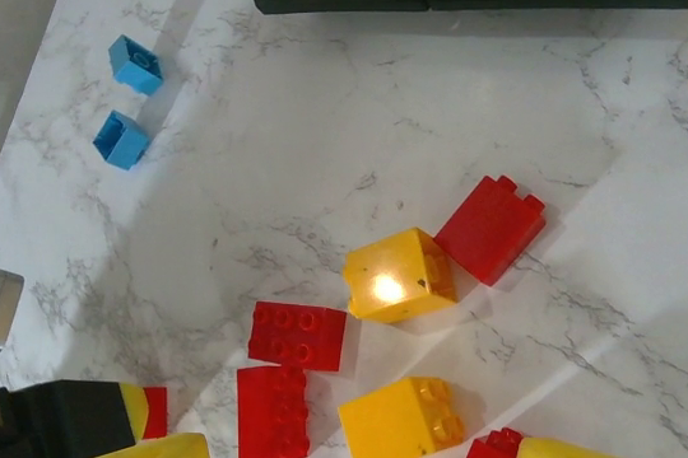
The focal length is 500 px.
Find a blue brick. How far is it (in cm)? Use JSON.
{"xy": [135, 66], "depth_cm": 37.7}
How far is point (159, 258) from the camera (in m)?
0.356
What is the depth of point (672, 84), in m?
0.206
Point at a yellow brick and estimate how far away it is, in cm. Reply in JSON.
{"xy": [399, 276], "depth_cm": 21.9}
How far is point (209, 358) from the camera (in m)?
0.312
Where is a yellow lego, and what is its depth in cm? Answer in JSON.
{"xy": [401, 423], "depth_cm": 20.5}
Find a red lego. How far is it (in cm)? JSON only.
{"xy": [494, 223], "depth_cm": 21.8}
